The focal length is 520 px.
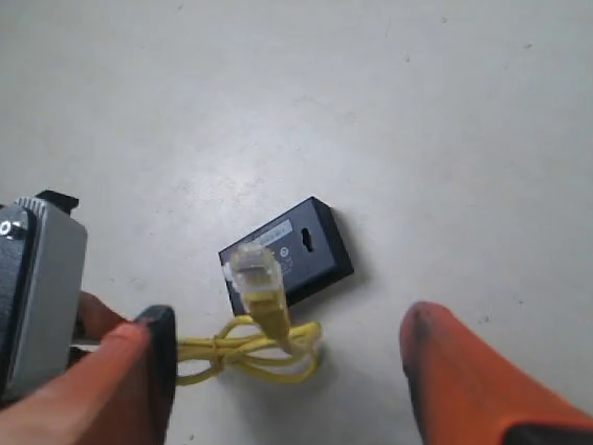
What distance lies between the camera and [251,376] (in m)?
0.352

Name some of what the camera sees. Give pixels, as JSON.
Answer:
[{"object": "clear plastic plug", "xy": [255, 268]}]

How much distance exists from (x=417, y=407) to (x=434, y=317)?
22mm

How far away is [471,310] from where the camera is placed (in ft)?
0.941

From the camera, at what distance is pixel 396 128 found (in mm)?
340

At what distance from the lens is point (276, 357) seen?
34.5cm

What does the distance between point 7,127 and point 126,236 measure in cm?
29.2

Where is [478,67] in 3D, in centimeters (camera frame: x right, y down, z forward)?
(11.3, -9.7, 32.0)

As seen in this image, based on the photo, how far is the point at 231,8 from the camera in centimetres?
46.3

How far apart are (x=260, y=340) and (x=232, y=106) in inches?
7.98

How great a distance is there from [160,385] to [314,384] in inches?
9.13

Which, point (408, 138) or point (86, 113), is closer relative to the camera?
point (408, 138)

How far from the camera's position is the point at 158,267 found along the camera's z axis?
1.404ft

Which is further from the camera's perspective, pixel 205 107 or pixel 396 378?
pixel 205 107

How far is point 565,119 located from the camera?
28.5 centimetres

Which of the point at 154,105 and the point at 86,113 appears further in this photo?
the point at 86,113

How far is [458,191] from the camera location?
0.307m

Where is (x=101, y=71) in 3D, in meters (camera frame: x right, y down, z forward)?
(-0.209, -0.162, 0.553)
